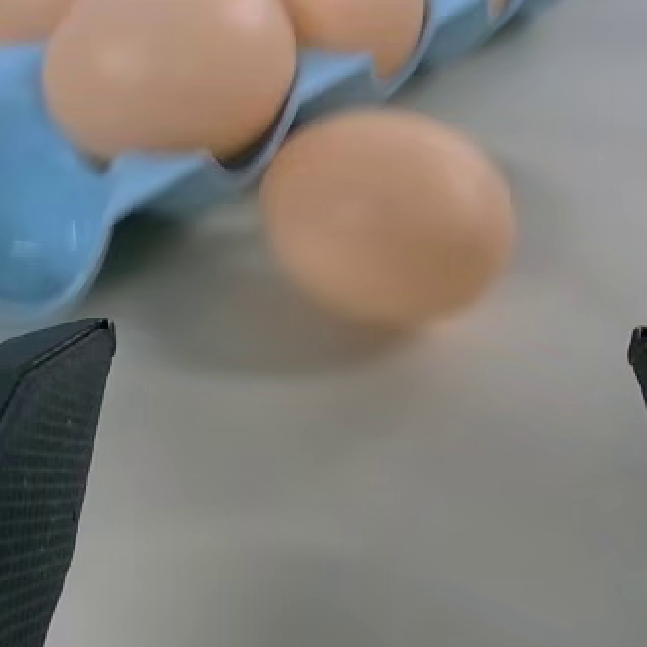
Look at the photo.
Input: how far away is the loose egg from the camera in this shot
I need it in millimetres.
Output: Around 139 mm
Input: Grasp planning: width of the loose egg (millimetres)?
Output: Around 47 mm
